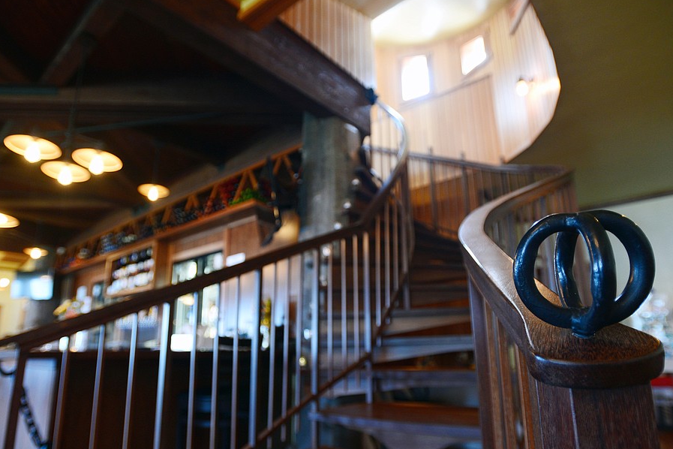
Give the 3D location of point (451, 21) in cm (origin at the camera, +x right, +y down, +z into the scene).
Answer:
(231, -403, 813)

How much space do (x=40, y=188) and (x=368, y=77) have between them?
615 centimetres

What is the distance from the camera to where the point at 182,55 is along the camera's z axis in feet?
13.3

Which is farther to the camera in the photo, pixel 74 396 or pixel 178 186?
pixel 178 186

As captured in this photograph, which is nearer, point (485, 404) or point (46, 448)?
point (485, 404)

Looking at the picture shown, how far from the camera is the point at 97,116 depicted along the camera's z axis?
439 cm

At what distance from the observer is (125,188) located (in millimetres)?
6830

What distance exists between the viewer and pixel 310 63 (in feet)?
13.6

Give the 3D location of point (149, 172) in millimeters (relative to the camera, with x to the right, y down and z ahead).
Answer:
(-3075, -843, 6730)

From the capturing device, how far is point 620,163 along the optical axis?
5.64 meters

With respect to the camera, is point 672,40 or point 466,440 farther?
point 672,40

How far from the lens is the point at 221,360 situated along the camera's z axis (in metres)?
2.68

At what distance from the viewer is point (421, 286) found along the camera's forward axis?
3237 millimetres

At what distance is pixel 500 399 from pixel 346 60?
15.1 feet

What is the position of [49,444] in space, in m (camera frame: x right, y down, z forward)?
(-1.42, 1.10, 1.95)

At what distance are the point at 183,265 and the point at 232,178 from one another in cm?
159

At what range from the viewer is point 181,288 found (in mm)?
1675

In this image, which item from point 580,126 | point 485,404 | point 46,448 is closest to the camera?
point 485,404

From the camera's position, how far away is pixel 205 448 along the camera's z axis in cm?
277

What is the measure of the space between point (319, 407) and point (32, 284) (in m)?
10.7

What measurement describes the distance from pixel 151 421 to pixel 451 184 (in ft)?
19.2

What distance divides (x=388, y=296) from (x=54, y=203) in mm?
7125

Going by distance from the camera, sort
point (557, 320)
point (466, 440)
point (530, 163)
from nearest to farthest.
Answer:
1. point (557, 320)
2. point (466, 440)
3. point (530, 163)
